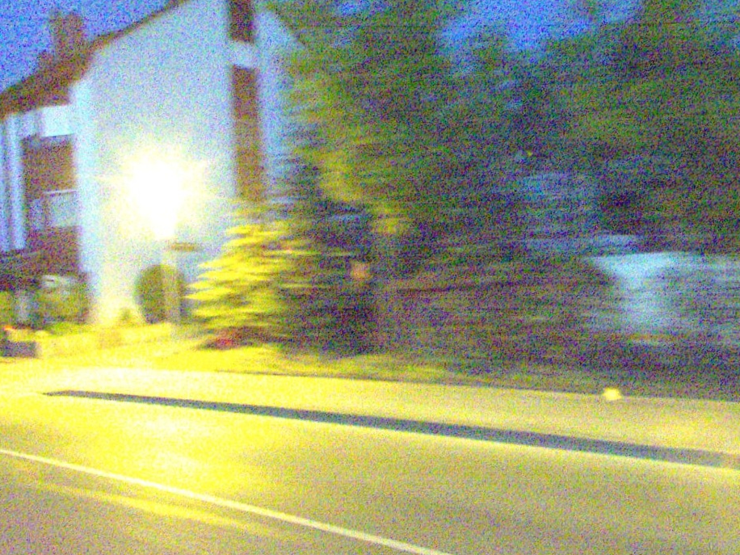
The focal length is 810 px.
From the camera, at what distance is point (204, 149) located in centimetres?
2774

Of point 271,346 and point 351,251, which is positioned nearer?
point 271,346

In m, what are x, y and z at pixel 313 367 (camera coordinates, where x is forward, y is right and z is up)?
(15.35, -1.06, -1.67)

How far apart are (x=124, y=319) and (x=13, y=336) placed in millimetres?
3183

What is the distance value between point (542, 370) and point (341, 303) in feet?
21.3

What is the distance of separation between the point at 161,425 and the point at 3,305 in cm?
1524

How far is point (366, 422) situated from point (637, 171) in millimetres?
17568

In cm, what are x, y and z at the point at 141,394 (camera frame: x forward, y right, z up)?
(1450, -401, -203)

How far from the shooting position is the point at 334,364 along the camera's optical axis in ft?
49.4

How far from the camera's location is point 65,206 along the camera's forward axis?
29.3m

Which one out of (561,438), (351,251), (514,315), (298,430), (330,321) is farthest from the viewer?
(351,251)

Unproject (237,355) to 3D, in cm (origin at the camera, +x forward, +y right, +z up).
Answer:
(1753, -282, -166)

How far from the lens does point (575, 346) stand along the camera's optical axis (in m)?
11.3

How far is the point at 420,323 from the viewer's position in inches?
636

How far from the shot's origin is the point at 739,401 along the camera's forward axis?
930cm

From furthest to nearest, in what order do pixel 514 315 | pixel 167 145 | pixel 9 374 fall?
pixel 167 145 > pixel 9 374 > pixel 514 315

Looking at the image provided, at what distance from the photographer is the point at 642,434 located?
8.04 meters

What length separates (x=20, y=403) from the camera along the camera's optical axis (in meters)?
15.3

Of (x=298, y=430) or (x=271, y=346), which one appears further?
(x=271, y=346)

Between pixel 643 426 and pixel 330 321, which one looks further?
pixel 330 321

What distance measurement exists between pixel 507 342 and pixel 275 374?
4.79 metres

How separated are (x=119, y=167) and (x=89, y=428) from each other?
15.5 m

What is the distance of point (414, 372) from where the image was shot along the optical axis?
13.5m
